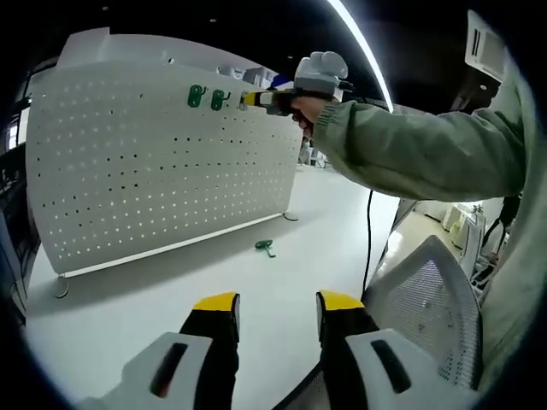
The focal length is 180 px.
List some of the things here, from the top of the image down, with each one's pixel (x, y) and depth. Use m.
green plastic hook: [196, 93]; 0.259 m
green plastic hook: [218, 96]; 0.296 m
green plastic hook: [265, 244]; 0.422 m

